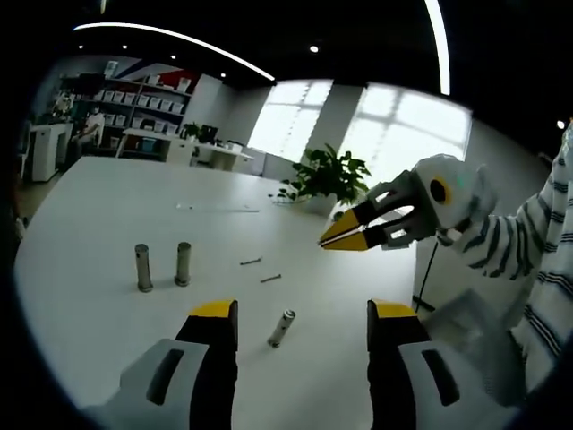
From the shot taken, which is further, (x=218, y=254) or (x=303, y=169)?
(x=303, y=169)

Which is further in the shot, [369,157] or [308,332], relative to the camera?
[369,157]

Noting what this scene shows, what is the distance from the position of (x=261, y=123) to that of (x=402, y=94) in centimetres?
301.5

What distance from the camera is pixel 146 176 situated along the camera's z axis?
0.54 metres

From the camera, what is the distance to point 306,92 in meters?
3.15

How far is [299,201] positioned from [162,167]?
29.32 inches

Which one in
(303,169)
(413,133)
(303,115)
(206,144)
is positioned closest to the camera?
(303,169)

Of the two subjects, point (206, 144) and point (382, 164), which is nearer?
point (382, 164)

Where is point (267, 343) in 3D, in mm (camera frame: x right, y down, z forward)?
(-41, 157, 201)

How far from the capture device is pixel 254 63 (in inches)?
124.90

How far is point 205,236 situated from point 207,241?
18 mm

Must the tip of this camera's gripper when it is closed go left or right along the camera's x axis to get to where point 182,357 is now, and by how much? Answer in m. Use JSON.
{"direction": "left", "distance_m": 0.048}

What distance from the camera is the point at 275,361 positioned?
178mm

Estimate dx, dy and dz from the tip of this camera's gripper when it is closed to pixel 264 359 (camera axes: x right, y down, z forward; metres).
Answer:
(-0.044, 0.106, 0.061)

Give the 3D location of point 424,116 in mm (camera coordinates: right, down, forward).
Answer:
(1739, -1423, 1912)

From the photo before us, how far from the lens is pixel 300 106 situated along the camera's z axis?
323.8 centimetres

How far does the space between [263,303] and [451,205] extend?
0.28 metres

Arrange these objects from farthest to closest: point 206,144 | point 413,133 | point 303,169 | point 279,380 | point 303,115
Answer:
point 303,115 → point 206,144 → point 413,133 → point 303,169 → point 279,380

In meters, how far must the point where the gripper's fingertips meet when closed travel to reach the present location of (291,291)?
0.22

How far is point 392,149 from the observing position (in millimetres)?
2253

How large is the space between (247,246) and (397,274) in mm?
503

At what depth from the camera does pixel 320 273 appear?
41.7 centimetres

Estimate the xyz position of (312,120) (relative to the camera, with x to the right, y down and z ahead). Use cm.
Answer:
(24.6, -178.2, 307.4)

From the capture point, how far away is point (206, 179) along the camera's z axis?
0.79 metres

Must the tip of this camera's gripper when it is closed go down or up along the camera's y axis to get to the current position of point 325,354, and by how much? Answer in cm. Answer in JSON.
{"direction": "down", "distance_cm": 12.6}

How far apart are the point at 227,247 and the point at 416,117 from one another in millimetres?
2824

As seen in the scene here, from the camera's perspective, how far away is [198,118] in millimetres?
4052
